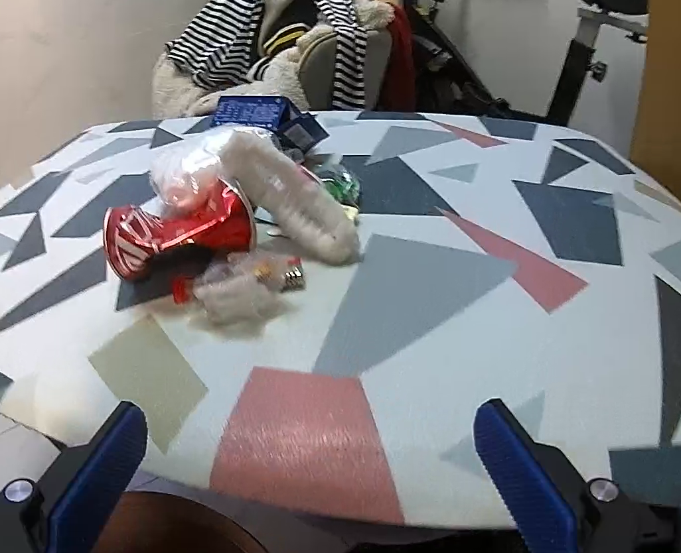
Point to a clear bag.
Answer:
[292, 199]

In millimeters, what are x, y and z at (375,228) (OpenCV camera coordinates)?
(27, -37, 310)

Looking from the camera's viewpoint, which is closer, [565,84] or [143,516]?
[143,516]

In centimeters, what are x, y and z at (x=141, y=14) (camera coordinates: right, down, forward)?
(-57.3, -79.0, 92.4)

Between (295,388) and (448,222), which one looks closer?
(295,388)

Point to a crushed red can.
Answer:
(179,239)

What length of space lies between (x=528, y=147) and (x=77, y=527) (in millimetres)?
552

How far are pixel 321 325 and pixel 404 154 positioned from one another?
0.283 metres

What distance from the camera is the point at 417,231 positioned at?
0.999 feet

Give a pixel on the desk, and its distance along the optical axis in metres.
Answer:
[544, 332], 0.213 metres

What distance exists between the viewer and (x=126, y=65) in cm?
98.1

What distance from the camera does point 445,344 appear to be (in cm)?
21.1

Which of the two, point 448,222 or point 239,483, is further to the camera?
point 448,222

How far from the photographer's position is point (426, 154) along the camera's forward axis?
1.435 ft

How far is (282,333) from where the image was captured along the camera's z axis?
8.79 inches

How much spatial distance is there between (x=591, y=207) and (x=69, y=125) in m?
1.268

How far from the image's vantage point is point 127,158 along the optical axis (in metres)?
0.504

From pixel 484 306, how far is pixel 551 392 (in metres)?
0.070

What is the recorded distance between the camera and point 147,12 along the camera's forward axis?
93.3cm

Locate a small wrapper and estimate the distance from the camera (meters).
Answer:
(245, 286), 0.224 meters

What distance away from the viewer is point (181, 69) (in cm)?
92.6

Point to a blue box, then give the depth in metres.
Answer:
(252, 111), 0.388 metres
